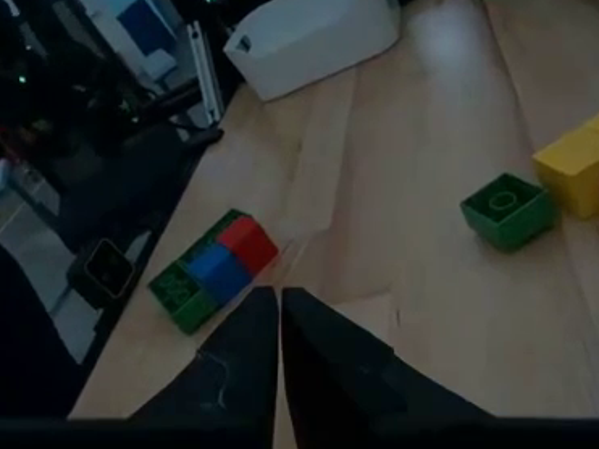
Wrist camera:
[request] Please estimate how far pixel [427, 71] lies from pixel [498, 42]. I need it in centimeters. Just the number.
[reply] 6.2
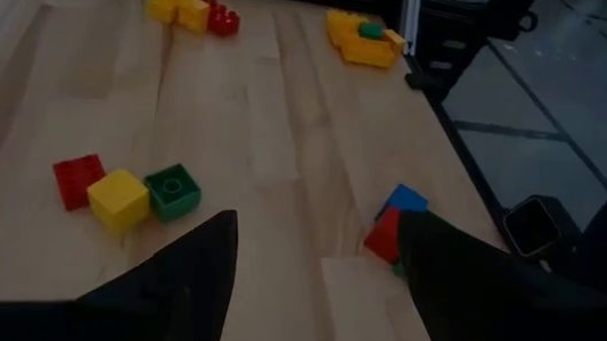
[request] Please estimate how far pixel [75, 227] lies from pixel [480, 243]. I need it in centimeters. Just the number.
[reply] 27.0
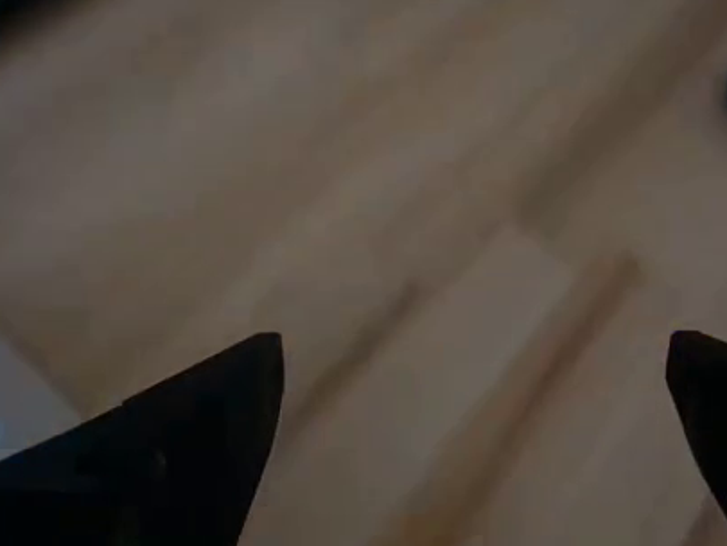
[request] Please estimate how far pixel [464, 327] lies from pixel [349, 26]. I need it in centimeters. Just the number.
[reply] 16.8
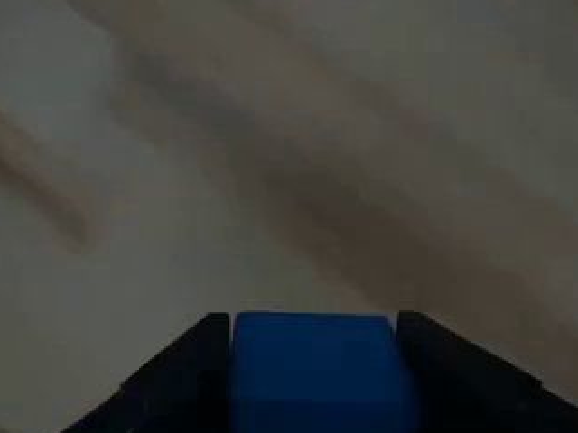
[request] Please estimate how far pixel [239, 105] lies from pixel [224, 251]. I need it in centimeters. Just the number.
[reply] 4.6
